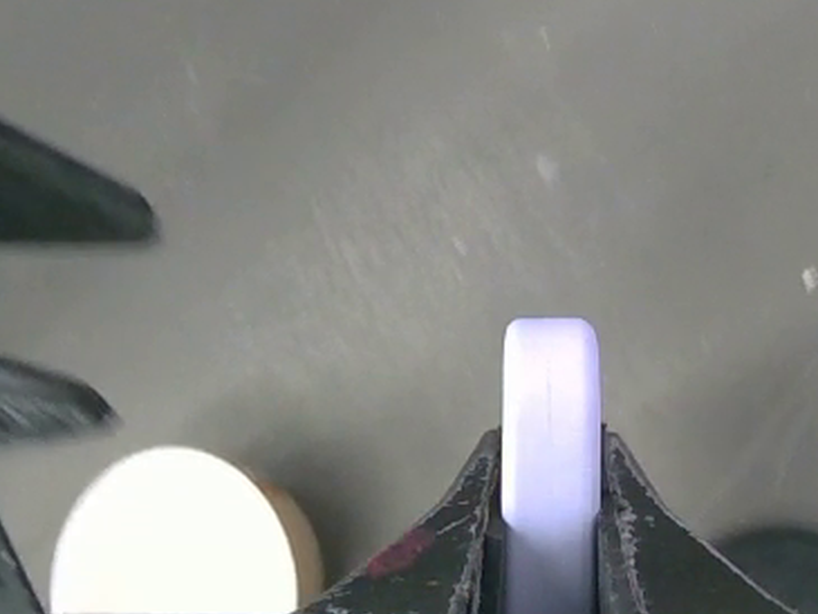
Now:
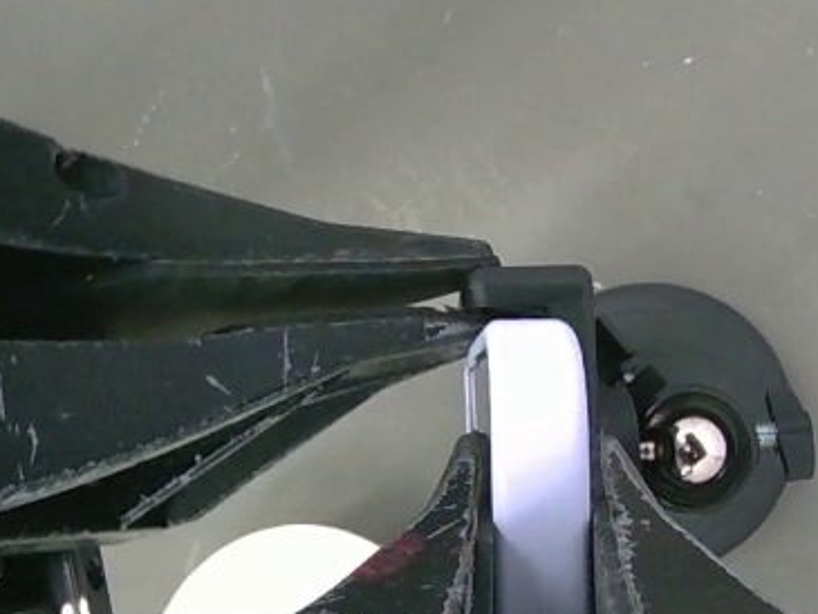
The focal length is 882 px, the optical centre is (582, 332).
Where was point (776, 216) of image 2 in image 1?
[615, 178]
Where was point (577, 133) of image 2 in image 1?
[444, 106]
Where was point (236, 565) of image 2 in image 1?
[121, 482]
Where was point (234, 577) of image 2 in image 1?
[120, 491]
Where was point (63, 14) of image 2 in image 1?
[28, 13]
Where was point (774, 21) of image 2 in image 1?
out of view
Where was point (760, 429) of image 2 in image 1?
hidden
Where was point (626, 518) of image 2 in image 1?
on the gripper
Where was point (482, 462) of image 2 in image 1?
on the gripper
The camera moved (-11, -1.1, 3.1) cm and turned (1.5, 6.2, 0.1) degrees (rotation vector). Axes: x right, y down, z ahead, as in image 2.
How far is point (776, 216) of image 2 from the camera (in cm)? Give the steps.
In image 1: (615, 178)
Lens distortion: small
Without the rotation = (615, 178) rotated by (-1.5, -6.2, -0.1) degrees = (519, 201)
Shift in x = 519 - 776 = -257 px
Pixels from centre = 519 - 582 = -63 px
Depth = (focal length * move right - pixels from centre * move ahead) / shift = (882 * (-11) - (-63) * 3.1) / (-257) = (-9702 - (-195.3)) / (-257) = -9506.7 / (-257) = 37.0 cm
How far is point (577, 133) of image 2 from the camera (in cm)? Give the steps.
In image 1: (444, 106)
Lens distortion: small
Without the rotation = (444, 106) rotated by (-1.5, -6.2, -0.1) degrees = (345, 126)
Shift in x = 345 - 577 = -232 px
Pixels from centre = 345 - 582 = -237 px
Depth = (focal length * move right - pixels from centre * move ahead) / shift = (882 * (-11) - (-237) * 3.1) / (-232) = (-9702 - (-734.7)) / (-232) = -8967.3 / (-232) = 38.7 cm
